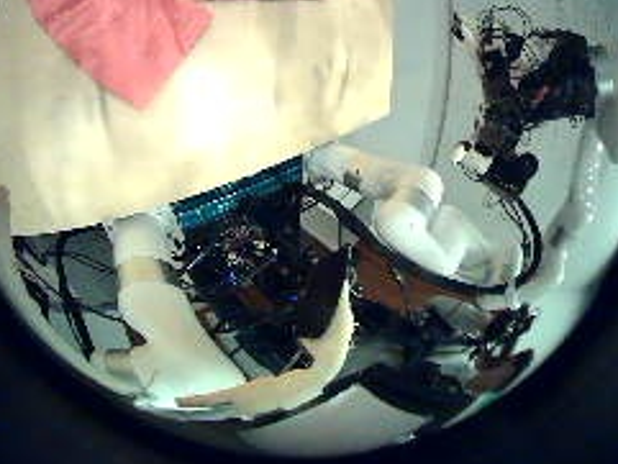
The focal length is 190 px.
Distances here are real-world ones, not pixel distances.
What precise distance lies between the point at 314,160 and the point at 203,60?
0.356 metres

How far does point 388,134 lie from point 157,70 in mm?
1272

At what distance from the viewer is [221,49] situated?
0.544 ft

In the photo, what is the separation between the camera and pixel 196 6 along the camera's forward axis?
3.52 inches

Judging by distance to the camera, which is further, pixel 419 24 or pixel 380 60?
pixel 419 24

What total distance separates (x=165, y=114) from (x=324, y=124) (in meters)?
0.337

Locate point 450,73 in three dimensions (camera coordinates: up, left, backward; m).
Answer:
(0.652, -0.757, -0.621)

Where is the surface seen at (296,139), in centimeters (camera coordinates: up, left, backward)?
(18.3, 2.6, -37.3)

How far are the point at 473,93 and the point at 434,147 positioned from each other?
0.382 metres

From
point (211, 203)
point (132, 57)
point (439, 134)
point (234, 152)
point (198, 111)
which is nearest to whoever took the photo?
point (132, 57)

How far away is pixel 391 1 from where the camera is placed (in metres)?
0.279

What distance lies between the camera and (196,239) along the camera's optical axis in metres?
0.429

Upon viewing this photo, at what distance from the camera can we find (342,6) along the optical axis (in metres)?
0.212

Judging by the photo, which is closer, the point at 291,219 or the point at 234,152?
the point at 234,152

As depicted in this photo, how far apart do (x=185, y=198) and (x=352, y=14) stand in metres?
0.565

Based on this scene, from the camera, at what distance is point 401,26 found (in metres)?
0.558

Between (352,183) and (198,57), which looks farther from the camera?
(352,183)

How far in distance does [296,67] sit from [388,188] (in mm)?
301

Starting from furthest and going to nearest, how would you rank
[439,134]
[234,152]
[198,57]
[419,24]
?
[439,134] → [419,24] → [234,152] → [198,57]

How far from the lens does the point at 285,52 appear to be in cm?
22.5

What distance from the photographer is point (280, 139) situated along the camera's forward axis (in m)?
0.345

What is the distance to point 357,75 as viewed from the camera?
38.1cm

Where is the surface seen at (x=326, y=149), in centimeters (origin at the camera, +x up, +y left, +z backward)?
(19.4, -4.6, -45.6)
